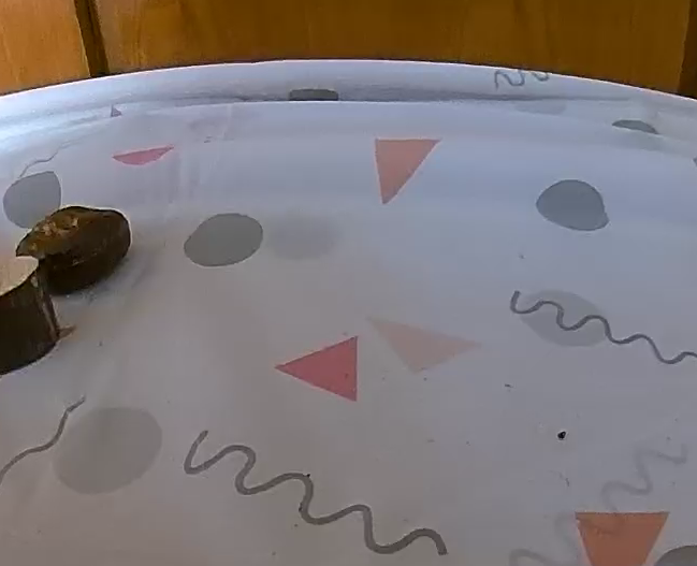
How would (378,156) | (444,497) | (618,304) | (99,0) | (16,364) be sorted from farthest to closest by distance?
(99,0) > (378,156) > (618,304) > (16,364) > (444,497)

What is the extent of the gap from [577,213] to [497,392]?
0.379ft

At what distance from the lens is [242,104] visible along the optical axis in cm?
37.1

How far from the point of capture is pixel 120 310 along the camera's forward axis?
8.69 inches

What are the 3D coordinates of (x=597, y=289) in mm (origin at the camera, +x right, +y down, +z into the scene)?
(88, -2, 225)

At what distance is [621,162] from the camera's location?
0.264m

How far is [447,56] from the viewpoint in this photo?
40.4cm

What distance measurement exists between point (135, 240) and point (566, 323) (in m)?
0.168

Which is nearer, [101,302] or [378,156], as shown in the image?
[101,302]

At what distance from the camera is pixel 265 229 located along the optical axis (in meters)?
0.261

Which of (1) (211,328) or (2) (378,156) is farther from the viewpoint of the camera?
(2) (378,156)

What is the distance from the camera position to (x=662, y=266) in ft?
0.784

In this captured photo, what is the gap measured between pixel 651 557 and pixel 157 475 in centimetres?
12.2

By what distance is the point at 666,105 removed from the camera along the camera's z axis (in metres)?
0.374

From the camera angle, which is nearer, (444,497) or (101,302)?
(444,497)

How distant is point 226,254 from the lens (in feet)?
0.814

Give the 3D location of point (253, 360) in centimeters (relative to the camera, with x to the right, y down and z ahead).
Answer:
(-2.8, 2.3, 19.5)

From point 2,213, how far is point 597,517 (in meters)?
0.273

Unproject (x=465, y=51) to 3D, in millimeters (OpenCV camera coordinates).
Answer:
(74, -152, 401)

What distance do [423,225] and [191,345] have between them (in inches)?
4.18

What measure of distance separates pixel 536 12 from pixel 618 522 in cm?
33.8

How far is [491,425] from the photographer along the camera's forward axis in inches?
6.63

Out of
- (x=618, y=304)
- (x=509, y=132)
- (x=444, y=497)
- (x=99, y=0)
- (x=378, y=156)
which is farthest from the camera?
(x=99, y=0)
